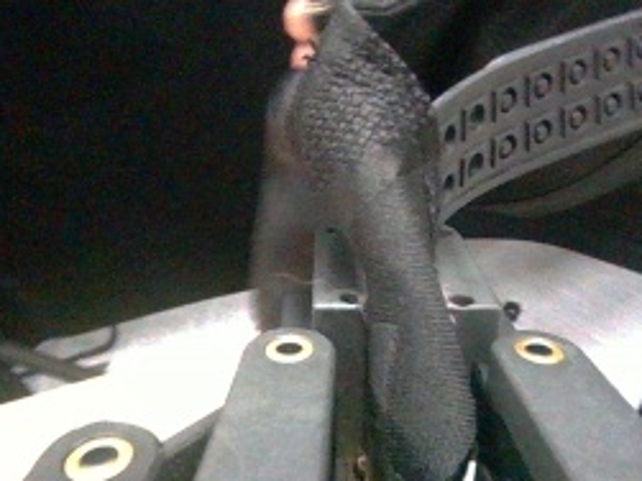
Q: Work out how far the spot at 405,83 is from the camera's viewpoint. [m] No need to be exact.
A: 0.09 metres
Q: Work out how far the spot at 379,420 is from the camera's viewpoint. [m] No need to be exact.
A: 0.08 metres
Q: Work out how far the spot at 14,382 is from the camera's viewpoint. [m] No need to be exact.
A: 1.48 metres
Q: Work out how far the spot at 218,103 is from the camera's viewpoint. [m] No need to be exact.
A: 1.08 metres
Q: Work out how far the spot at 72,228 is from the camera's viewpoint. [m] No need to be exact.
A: 1.27 metres
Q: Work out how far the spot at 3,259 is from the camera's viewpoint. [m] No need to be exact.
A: 1.32 metres
